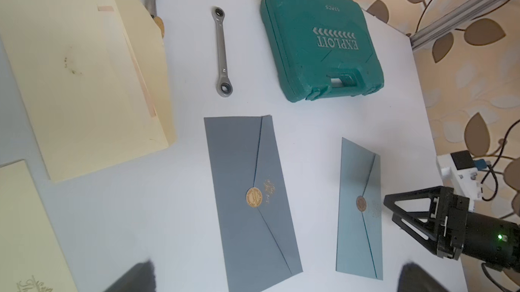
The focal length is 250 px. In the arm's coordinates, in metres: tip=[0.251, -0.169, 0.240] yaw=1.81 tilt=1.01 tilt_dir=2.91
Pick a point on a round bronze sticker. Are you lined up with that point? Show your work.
Round bronze sticker: pixel (254, 197)
Spot straight below the gripper: (151, 256)
Offset right in the picture ≈ 0.119 m
Offset up in the picture ≈ 0.067 m
Picture right, in the arm's axes = (cos(yaw), sin(yaw)) = (cos(1.81), sin(1.81)) = (-0.237, 0.972)
Picture up, in the arm's axes = (-sin(yaw), cos(yaw)) = (-0.972, -0.237)
Move = offset right × picture right + offset up × picture up = 0.119 × (-0.237, 0.972) + 0.067 × (-0.972, -0.237) = (-0.093, 0.100) m
Target = tip + move = (0.251, -0.169) + (-0.093, 0.100) = (0.158, -0.069) m
Length of the move = √((-0.093)² + 0.100²) = 0.137 m
Lined up (within 0.02 m)? 0.137 ≥ 0.02, so no
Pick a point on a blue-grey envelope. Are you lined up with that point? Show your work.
Blue-grey envelope: pixel (360, 190)
Spot straight below the gripper: (151, 256)
Offset right in the picture ≈ 0.340 m
Offset up in the picture ≈ 0.097 m
Picture right, in the arm's axes = (cos(yaw), sin(yaw)) = (cos(1.81), sin(1.81)) = (-0.237, 0.972)
Picture up, in the arm's axes = (-sin(yaw), cos(yaw)) = (-0.972, -0.237)
Move = offset right × picture right + offset up × picture up = 0.340 × (-0.237, 0.972) + 0.097 × (-0.972, -0.237) = (-0.175, 0.307) m
Target = tip + move = (0.251, -0.169) + (-0.175, 0.307) = (0.076, 0.138) m
Length of the move = √((-0.175)² + 0.307²) = 0.353 m
Lined up (within 0.02 m)? 0.353 ≥ 0.02, so no
